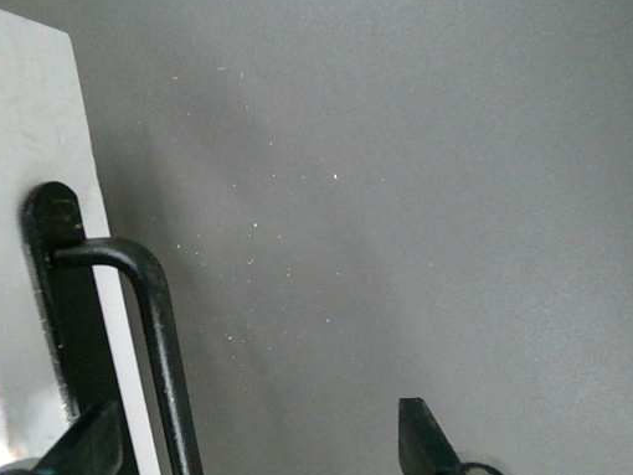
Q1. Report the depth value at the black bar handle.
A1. 156 mm

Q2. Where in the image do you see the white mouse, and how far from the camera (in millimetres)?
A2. I can't spot any white mouse.

